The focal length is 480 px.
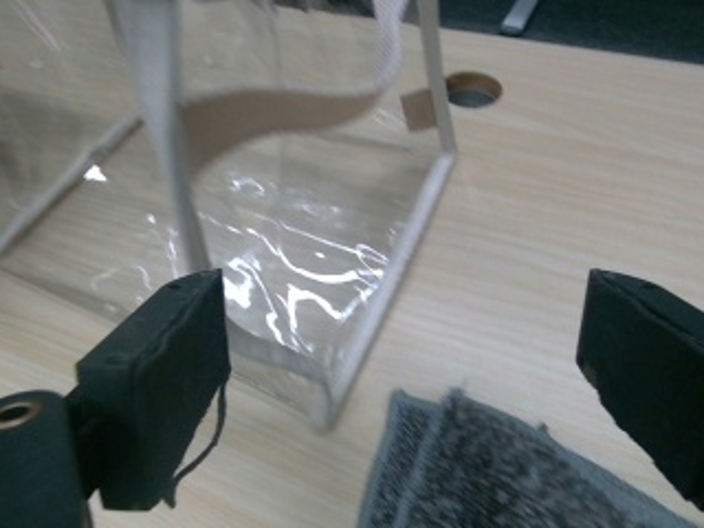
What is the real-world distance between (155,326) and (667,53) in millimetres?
1869

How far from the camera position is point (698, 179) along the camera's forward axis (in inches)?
11.82

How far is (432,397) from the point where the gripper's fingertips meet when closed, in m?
0.135

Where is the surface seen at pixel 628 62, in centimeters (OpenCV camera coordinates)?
(22.4, -16.3, 38.0)

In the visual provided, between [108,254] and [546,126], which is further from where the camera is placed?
[546,126]

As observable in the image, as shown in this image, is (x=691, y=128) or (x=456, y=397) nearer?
(x=456, y=397)

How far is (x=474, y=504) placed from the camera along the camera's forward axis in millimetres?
185

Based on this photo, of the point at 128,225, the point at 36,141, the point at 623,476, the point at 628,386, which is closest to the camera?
the point at 628,386

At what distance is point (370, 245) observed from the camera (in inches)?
11.34

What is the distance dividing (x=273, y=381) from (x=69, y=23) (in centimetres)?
46.8

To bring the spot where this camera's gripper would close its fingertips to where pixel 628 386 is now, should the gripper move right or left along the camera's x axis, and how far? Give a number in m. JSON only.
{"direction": "right", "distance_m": 0.037}

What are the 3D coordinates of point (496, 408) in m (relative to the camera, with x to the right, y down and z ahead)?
(0.068, 0.068, 0.225)

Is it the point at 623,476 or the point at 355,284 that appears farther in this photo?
the point at 355,284

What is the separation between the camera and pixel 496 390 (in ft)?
0.753

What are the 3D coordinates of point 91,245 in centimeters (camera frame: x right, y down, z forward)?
(-16.5, -1.2, 30.4)

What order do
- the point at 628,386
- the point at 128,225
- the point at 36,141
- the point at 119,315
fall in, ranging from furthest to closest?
the point at 36,141 → the point at 128,225 → the point at 119,315 → the point at 628,386

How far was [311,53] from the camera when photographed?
42.4 centimetres

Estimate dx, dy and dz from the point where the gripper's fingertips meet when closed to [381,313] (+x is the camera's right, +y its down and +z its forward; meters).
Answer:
(0.005, 0.021, 0.148)

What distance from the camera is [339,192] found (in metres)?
0.316

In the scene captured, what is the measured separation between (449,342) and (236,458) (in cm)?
11.8

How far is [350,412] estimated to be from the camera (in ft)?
0.751

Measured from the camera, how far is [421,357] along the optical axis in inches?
9.56

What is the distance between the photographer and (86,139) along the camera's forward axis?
0.373 meters

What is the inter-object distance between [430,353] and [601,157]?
0.622 feet

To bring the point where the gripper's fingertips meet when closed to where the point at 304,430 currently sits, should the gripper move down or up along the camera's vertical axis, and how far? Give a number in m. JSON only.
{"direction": "down", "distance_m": 0.072}

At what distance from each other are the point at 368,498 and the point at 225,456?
0.225ft

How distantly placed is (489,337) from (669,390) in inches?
6.96
